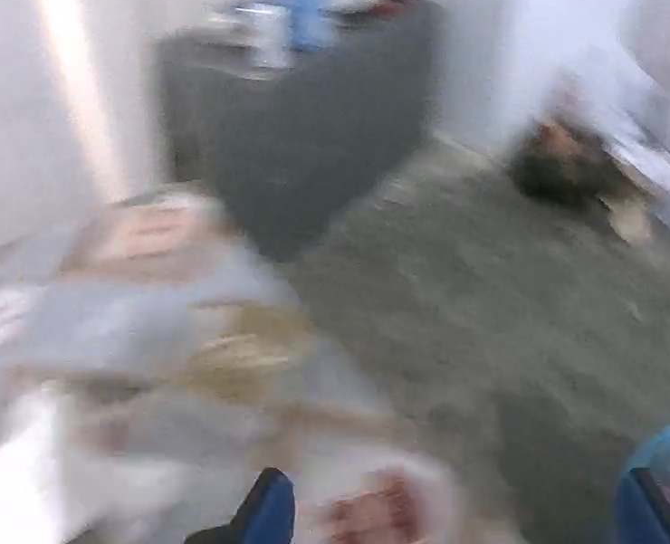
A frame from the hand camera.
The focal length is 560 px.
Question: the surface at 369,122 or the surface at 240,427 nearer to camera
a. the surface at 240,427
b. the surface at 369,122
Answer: a. the surface at 240,427

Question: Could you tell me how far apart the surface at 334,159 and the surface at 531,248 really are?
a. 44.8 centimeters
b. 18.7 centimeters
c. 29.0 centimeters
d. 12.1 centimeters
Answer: a. 44.8 centimeters

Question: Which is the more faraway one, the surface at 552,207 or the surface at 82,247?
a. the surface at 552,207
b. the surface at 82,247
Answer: a. the surface at 552,207

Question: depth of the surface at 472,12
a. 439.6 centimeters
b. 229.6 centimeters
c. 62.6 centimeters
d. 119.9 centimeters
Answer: d. 119.9 centimeters

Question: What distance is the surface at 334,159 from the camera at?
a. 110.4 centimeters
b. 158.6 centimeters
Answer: a. 110.4 centimeters

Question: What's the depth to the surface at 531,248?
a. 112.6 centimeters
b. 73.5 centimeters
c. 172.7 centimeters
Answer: a. 112.6 centimeters

